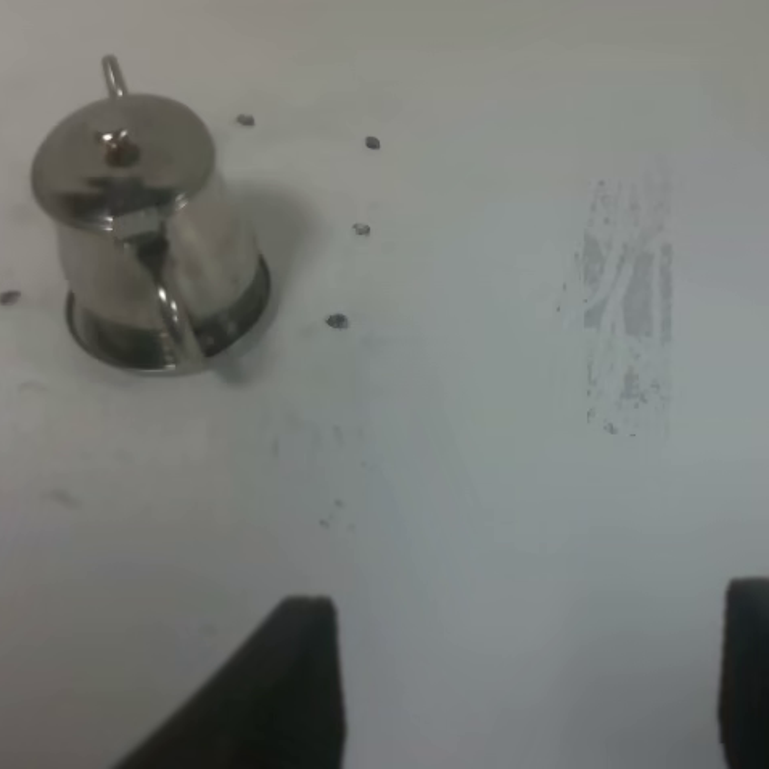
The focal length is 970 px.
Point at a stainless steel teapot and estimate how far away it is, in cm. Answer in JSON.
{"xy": [164, 269], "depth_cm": 39.9}
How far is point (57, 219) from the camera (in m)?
0.382
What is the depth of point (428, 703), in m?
0.357
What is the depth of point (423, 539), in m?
0.397
